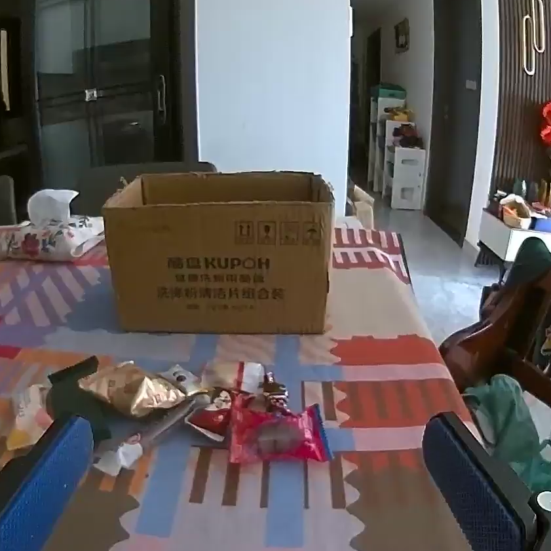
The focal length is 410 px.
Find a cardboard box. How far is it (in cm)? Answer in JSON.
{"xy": [206, 251], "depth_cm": 39.6}
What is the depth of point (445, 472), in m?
0.09
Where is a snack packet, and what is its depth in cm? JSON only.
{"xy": [126, 387], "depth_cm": 31.2}
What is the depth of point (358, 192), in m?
1.72
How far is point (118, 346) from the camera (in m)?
0.42
